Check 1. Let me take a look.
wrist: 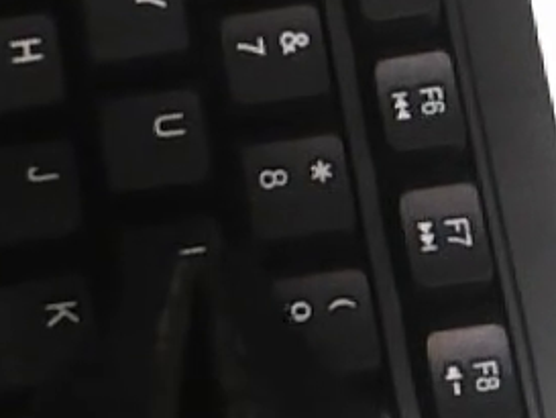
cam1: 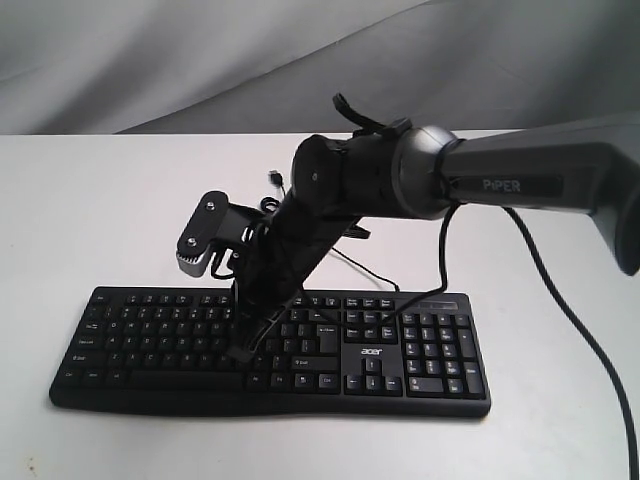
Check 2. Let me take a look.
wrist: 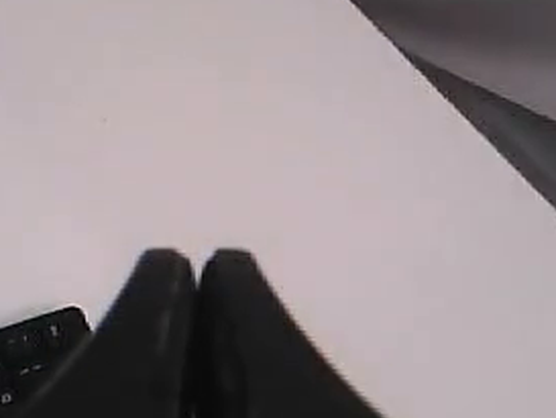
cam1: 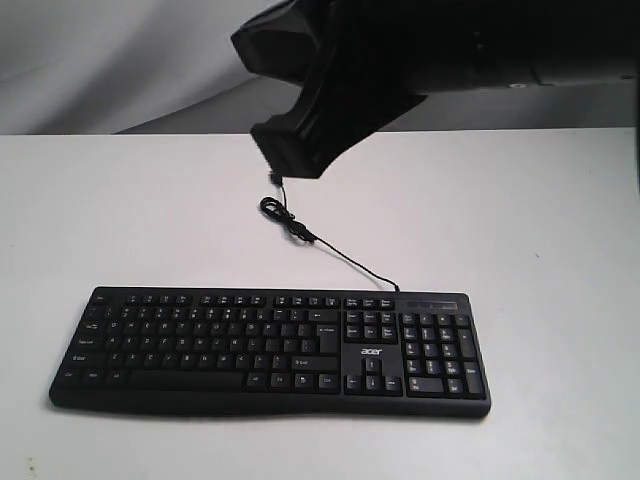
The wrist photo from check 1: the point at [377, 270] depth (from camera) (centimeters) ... 14.6
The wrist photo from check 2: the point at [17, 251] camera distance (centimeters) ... 59.4
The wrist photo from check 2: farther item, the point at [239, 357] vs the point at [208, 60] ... point at [208, 60]
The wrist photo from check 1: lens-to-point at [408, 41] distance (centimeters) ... 14.8
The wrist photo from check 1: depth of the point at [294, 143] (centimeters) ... 14.4
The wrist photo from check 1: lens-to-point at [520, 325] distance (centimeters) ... 14.8
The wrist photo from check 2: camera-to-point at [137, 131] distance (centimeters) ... 69.1
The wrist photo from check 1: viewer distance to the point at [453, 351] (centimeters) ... 14.5
